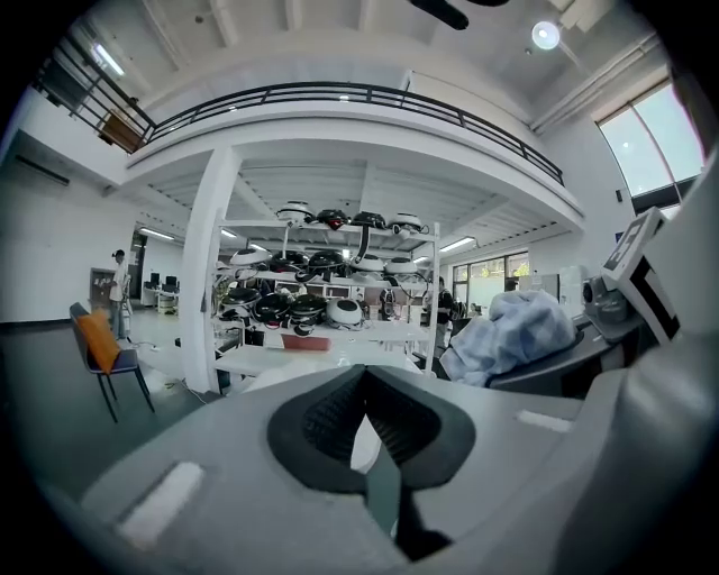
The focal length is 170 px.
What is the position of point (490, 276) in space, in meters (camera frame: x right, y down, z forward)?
(3.465, -0.206, 3.947)

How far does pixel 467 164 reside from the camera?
49.09 inches

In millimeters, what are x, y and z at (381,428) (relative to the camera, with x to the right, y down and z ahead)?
(11, 84, 81)

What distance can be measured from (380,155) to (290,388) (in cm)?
176.1

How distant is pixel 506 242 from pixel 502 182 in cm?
281.4

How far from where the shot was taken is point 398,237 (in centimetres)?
126.9

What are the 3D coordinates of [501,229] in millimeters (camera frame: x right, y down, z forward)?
(2914, -1148, 2867)

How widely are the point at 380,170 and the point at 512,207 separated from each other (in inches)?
86.18

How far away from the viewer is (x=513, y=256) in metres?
3.43

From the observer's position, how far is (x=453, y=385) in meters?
0.07

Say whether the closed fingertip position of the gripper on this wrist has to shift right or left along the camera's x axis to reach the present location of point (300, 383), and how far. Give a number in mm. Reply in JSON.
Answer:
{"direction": "left", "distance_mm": 40}

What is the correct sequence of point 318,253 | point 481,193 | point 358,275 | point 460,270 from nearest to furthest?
point 358,275 < point 318,253 < point 481,193 < point 460,270

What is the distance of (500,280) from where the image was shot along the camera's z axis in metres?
3.70

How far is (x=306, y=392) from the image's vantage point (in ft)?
0.22

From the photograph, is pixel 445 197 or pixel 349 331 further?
pixel 445 197

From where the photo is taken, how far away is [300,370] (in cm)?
108.2

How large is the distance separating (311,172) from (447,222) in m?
2.61

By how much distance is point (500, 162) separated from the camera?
1.27m

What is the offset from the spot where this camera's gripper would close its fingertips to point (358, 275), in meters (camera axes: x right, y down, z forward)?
(-0.030, -0.115, 1.071)

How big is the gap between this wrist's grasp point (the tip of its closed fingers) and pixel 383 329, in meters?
1.41

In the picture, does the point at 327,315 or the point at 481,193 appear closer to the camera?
the point at 327,315

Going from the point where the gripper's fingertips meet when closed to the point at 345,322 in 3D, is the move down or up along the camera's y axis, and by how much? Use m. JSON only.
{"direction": "down", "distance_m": 0.247}

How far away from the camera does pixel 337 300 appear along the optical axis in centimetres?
146.4

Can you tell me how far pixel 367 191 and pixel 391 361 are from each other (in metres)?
2.09

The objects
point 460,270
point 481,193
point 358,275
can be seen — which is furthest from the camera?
point 460,270

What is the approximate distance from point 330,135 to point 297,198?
1.66 m

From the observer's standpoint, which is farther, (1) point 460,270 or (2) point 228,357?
(1) point 460,270
